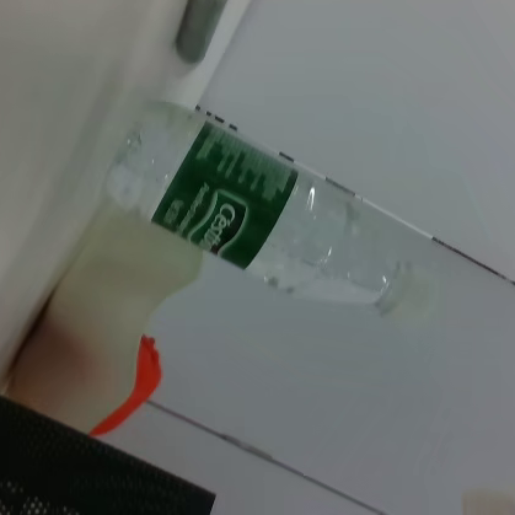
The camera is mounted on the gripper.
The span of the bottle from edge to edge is 6 centimetres.
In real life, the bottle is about 17 centimetres long.
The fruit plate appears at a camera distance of 38 centimetres.
